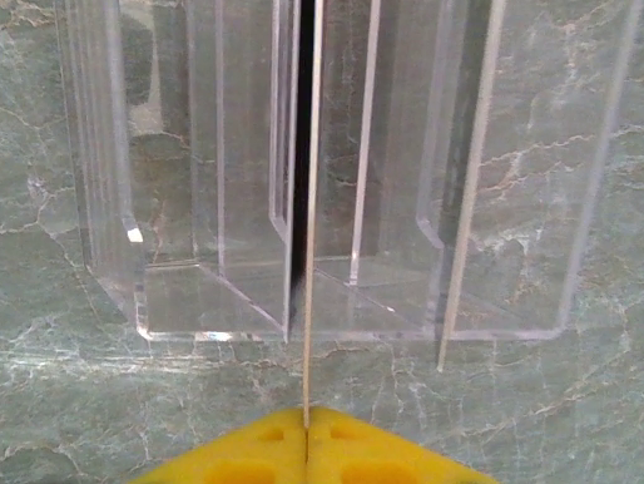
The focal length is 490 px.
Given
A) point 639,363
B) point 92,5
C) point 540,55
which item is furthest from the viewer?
point 639,363

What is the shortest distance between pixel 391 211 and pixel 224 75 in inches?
2.74

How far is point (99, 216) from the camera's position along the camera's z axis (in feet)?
0.464

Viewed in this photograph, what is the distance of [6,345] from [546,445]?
0.232 m

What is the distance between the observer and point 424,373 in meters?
0.197

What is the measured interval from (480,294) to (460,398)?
0.158ft

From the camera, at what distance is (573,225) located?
0.194m

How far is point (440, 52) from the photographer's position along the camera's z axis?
0.506ft

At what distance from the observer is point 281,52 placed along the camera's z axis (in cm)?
13.9

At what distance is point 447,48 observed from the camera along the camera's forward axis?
0.155m

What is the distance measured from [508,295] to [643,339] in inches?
3.36

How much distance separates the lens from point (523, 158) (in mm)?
177

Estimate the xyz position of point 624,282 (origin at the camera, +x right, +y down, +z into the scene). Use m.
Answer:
(0.130, 0.018, 0.213)

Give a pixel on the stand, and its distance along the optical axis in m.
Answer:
(203,151), 0.143 m

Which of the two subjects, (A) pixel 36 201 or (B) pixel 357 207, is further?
(B) pixel 357 207

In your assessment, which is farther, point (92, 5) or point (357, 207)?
point (357, 207)

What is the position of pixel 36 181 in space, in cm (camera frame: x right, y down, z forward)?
(-7.9, -1.7, 13.3)

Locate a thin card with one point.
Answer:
[310,289]

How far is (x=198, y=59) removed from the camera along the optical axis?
135 mm
